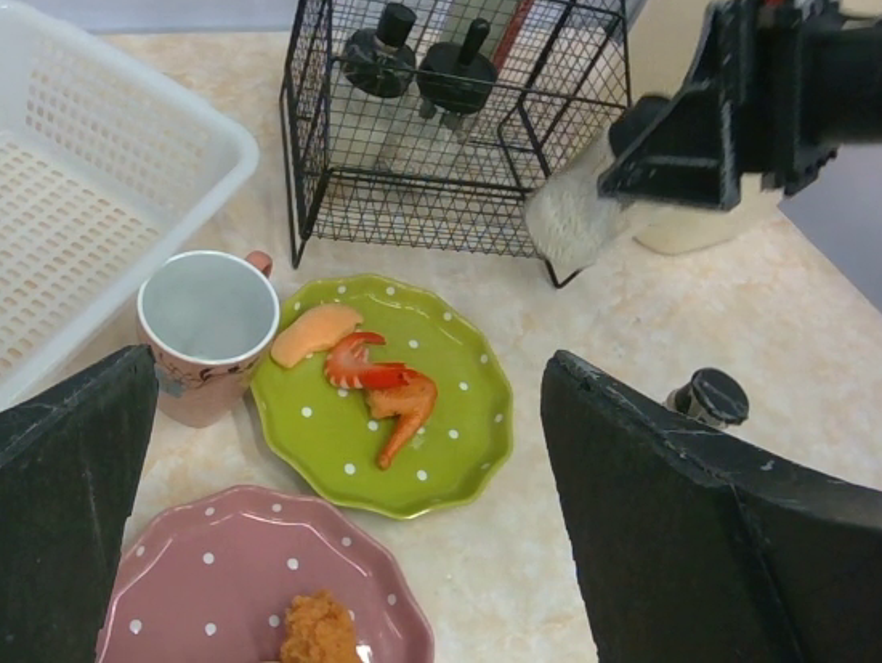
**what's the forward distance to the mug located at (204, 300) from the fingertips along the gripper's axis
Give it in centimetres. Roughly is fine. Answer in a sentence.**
The fingertips would draw level with the mug located at (204, 300) after a forward move of 19 centimetres.

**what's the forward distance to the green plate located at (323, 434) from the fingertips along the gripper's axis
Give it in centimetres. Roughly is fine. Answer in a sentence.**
The fingertips would draw level with the green plate located at (323, 434) after a forward move of 14 centimetres.

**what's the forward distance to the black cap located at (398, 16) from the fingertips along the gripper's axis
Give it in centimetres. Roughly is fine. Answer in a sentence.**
The fingertips would draw level with the black cap located at (398, 16) after a forward move of 39 centimetres.

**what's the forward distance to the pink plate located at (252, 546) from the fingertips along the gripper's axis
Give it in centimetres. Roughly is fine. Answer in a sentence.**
The fingertips would draw level with the pink plate located at (252, 546) after a forward move of 6 centimetres.

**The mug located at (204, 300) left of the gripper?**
Yes.

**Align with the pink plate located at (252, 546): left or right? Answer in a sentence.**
The side of the gripper that the pink plate located at (252, 546) is on is the left.

